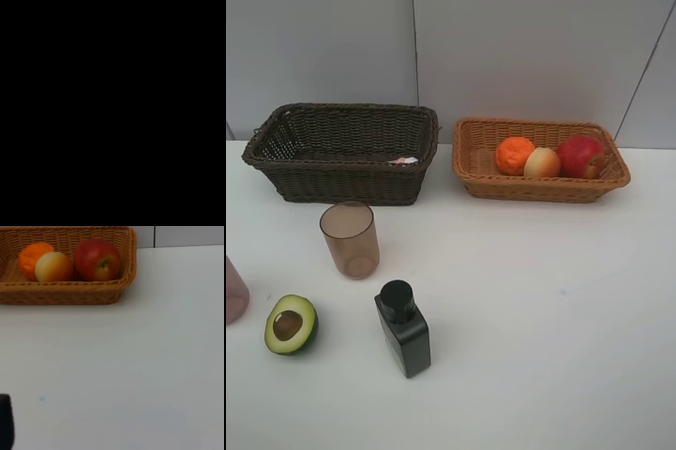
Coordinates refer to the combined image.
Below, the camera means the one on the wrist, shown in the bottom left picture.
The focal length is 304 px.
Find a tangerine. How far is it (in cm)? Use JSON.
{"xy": [32, 256], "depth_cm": 53.9}
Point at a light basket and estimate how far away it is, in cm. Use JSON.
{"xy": [50, 293], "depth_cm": 51.2}
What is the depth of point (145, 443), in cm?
37.9
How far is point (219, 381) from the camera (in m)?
0.44
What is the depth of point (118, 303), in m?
0.55
